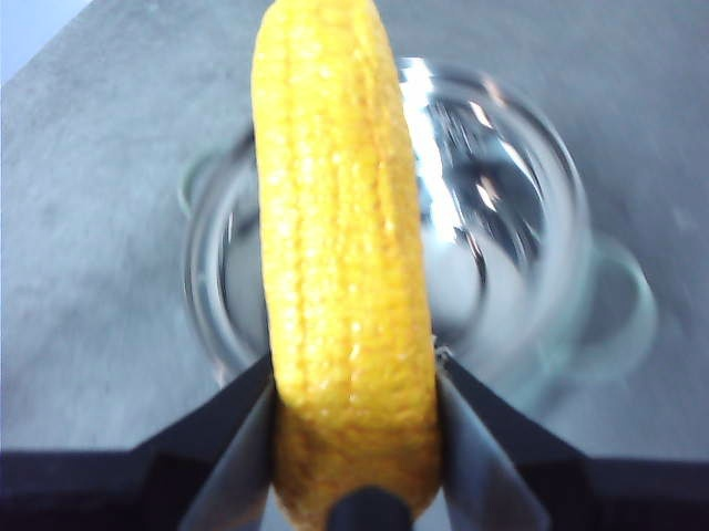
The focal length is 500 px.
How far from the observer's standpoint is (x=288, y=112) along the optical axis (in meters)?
0.10

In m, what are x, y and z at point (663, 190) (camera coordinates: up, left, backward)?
(0.058, -0.238, -0.399)

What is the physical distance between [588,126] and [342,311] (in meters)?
0.42

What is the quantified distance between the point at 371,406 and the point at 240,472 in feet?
0.09

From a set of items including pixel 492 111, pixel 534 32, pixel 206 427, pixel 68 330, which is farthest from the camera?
pixel 534 32

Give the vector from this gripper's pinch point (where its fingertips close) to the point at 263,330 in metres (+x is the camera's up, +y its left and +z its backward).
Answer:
(-0.016, 0.062, -0.176)

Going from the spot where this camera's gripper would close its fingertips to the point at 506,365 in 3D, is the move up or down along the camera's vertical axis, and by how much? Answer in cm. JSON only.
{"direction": "down", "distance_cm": 2.5}

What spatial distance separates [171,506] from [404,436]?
0.05 meters

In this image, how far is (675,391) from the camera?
333 mm

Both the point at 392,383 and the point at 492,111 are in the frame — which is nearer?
the point at 392,383

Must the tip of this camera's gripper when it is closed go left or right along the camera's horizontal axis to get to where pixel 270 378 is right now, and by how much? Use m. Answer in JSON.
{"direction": "left", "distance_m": 0.020}

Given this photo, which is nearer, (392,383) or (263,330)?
(392,383)

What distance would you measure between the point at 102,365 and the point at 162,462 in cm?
43.9

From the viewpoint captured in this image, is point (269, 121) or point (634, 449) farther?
point (634, 449)

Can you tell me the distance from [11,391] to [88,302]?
100 millimetres

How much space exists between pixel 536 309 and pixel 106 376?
1.213 ft

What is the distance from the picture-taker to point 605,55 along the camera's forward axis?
0.47 meters

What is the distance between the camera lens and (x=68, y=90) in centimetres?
65.7

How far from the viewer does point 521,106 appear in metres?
0.30

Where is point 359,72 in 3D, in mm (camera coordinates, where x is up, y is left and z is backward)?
(41, 1, -106)

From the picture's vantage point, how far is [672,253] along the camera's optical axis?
0.38m

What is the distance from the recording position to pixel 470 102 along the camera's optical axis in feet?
1.02

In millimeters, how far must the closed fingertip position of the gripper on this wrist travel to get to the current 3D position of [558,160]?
198

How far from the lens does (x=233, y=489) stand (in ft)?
0.29

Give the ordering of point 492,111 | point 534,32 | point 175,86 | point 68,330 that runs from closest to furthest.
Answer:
point 492,111, point 68,330, point 534,32, point 175,86

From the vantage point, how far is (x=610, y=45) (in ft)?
1.57

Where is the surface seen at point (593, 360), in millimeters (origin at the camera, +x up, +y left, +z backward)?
(-68, -162, -354)
